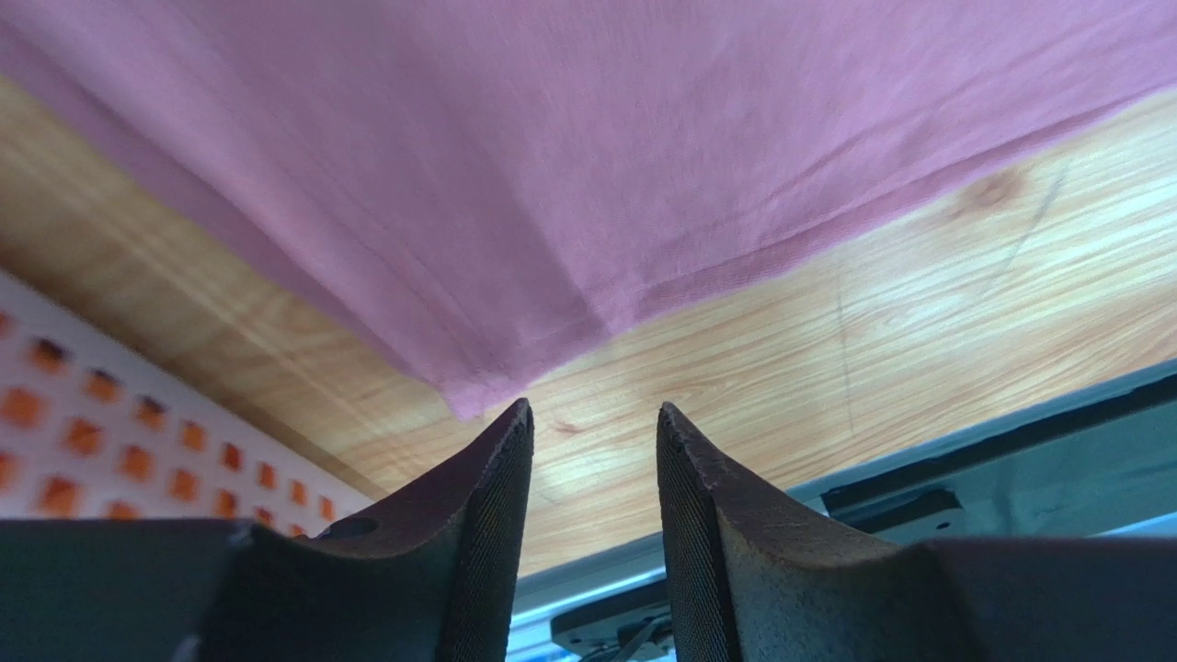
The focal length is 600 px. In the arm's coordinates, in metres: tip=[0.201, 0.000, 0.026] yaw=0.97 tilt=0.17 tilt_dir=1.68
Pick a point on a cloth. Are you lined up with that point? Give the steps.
Cloth: pixel (508, 171)
Going straight down, the gripper lands at: (584, 352)
Gap right in the picture ≈ -0.015 m
Gap up in the picture ≈ 0.056 m
Picture right, in the arm's axes = (cos(yaw), sin(yaw)) = (cos(0.97), sin(0.97)) = (0.565, 0.825)
Picture up, in the arm's axes = (-sin(yaw), cos(yaw)) = (-0.825, 0.565)
Move = gap right × picture right + gap up × picture up = -0.015 × (0.565, 0.825) + 0.056 × (-0.825, 0.565) = (-0.055, 0.019) m
Target = tip + move = (0.201, 0.000) + (-0.055, 0.019) = (0.146, 0.019) m
Length of the move = √((-0.055)² + 0.019²) = 0.058 m
Lined up (within 0.02 m)? 0.058 ≥ 0.02, so no
